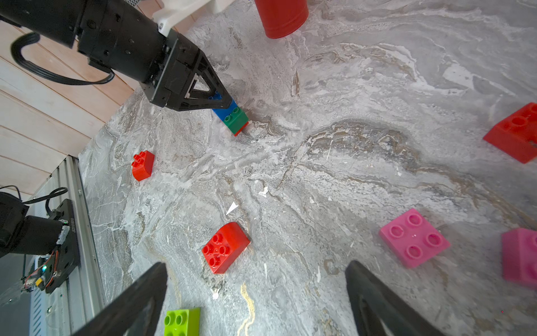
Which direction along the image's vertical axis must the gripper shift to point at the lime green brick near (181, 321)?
down
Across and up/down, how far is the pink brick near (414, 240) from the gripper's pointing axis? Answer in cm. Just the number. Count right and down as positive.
[12.3, 2.8]
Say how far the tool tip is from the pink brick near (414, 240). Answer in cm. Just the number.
13.5
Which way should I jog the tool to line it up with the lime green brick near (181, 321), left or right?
left
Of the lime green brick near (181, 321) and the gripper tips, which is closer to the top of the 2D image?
the gripper tips
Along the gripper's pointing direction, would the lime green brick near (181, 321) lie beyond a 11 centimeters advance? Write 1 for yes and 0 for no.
0
